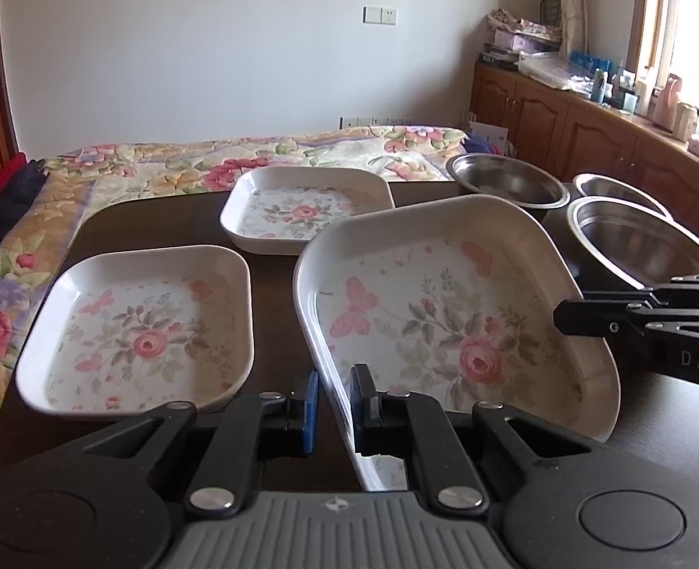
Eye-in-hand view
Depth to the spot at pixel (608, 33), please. That's 56.7 in.
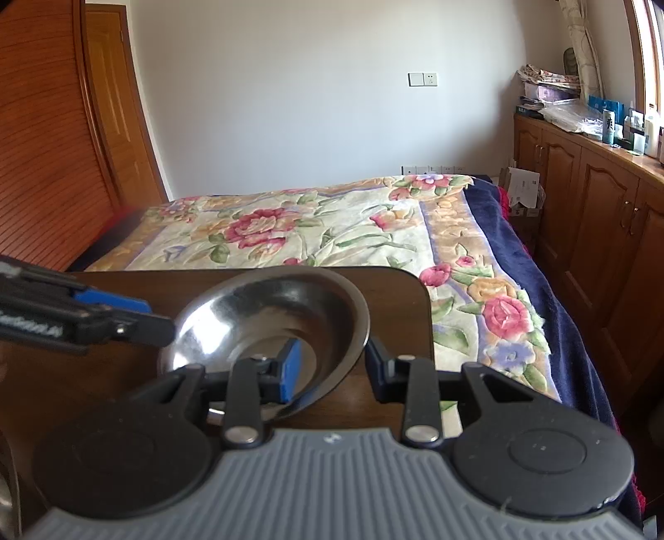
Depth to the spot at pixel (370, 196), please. That's 41.8 in.
